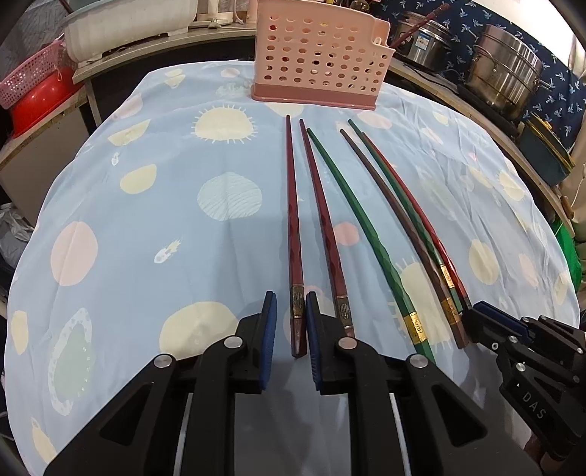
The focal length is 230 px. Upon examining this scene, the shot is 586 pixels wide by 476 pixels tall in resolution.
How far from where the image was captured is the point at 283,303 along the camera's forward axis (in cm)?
12.7

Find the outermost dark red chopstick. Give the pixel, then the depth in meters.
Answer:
(293, 227), 0.156 meters

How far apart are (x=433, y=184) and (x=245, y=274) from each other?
0.211 m

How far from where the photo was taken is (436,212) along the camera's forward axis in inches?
7.49

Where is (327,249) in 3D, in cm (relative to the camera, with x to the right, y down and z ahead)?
(2.2, 0.8, 15.0)

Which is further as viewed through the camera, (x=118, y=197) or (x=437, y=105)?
(x=437, y=105)

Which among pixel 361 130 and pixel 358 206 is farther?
pixel 361 130

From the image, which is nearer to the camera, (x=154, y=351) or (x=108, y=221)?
(x=154, y=351)

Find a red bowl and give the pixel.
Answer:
(35,105)

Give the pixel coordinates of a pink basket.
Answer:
(28, 77)

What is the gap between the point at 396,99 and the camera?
32.5 centimetres

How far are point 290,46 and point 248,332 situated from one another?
0.294 meters

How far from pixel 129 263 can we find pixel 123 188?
0.232 feet

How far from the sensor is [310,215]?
0.165 meters

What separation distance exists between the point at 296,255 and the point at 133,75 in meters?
0.660

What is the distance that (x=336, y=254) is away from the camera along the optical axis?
14.8cm

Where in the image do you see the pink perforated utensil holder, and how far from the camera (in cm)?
(320, 56), 22.3 cm

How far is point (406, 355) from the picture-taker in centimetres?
11.6

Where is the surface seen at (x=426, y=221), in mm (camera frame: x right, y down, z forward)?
(114, -14, 177)

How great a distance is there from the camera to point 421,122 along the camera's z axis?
0.308 meters

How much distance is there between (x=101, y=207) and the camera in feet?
0.448
